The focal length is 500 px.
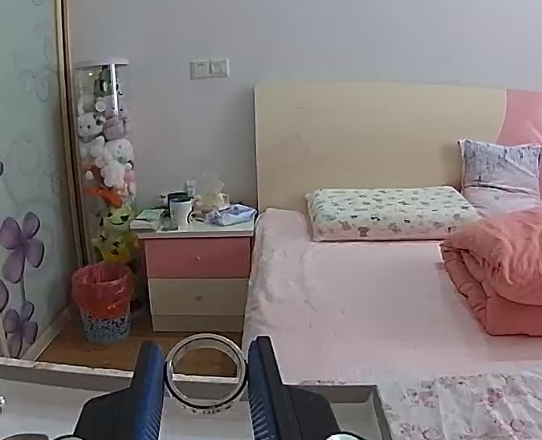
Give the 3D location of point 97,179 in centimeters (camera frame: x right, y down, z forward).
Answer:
(-75.9, -18.2, 208.5)

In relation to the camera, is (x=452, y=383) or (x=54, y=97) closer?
(x=452, y=383)

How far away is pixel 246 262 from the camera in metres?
1.977

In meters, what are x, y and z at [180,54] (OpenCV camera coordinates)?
(-0.400, -0.760, 2.152)

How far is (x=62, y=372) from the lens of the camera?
14.26 inches

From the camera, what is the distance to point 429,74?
2.152 meters

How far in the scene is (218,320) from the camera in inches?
80.13

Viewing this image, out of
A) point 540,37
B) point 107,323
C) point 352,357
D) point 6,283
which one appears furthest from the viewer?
point 540,37

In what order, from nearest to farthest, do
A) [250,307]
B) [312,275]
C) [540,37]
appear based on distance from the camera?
[250,307] → [312,275] → [540,37]

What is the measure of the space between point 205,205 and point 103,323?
66.6 centimetres

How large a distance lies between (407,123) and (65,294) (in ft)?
5.716

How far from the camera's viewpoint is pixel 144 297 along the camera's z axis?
2130 millimetres

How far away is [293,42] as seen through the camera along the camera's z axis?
7.002 ft

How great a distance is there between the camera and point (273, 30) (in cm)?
212.4

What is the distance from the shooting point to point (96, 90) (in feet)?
6.626

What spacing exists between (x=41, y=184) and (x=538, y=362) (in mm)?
1913

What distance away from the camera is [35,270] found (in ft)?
6.134

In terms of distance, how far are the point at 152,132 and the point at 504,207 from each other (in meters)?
1.585

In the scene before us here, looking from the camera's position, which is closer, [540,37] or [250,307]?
[250,307]

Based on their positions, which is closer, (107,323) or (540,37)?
(107,323)

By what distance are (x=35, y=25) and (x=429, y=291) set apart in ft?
6.046

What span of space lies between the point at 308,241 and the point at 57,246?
3.683 ft

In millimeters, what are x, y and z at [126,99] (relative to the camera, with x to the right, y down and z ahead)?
(-664, -569, 2198)
